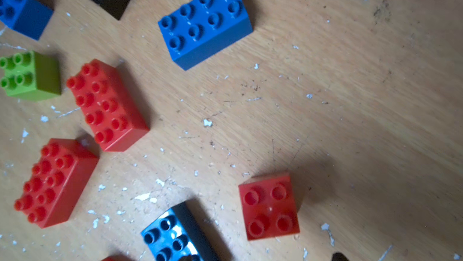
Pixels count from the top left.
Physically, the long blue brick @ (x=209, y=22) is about 5.9 centimeters in length.
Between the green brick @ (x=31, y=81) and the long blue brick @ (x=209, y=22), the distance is 15.8 centimeters.
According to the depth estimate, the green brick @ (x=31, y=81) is 16.6 centimeters from the camera.
